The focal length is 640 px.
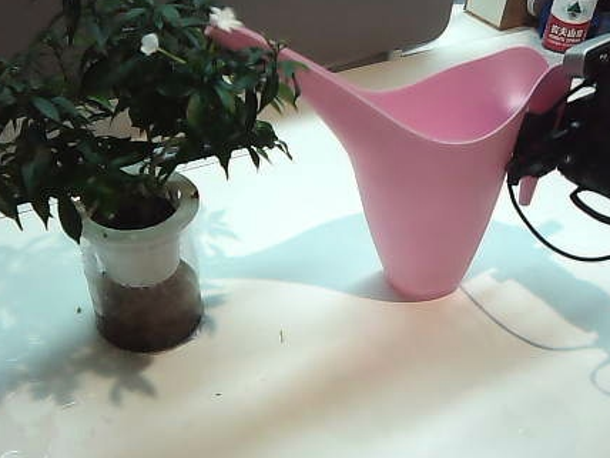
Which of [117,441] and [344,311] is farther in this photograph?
[344,311]

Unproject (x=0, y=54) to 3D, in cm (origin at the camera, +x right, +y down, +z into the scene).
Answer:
(-35.8, -20.4, 76.7)

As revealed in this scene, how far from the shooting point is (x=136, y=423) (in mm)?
534

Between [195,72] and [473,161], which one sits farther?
[473,161]

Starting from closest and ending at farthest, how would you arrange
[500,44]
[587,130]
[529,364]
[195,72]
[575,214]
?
[195,72] < [587,130] < [529,364] < [575,214] < [500,44]

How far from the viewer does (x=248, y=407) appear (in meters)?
0.55

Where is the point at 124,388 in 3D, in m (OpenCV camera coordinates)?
(-0.158, 0.140, 0.560)

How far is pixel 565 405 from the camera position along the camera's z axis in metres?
0.58

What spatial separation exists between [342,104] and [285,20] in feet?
1.64

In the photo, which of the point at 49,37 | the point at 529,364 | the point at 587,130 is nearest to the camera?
the point at 49,37

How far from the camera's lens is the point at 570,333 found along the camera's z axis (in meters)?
0.65

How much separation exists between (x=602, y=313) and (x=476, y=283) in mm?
127

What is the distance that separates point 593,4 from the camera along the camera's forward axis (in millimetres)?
1069

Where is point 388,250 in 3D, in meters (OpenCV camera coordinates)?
(0.081, 0.021, 0.626)

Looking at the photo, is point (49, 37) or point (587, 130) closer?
point (49, 37)

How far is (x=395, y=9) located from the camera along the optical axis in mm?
1059

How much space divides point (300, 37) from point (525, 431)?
0.66 m

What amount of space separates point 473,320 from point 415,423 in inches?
5.78

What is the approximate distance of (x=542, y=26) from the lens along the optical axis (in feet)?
3.98

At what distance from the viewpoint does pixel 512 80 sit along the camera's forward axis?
0.58 metres

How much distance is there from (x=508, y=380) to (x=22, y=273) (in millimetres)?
495

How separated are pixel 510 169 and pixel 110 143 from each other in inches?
13.50

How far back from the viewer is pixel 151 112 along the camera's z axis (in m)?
0.43
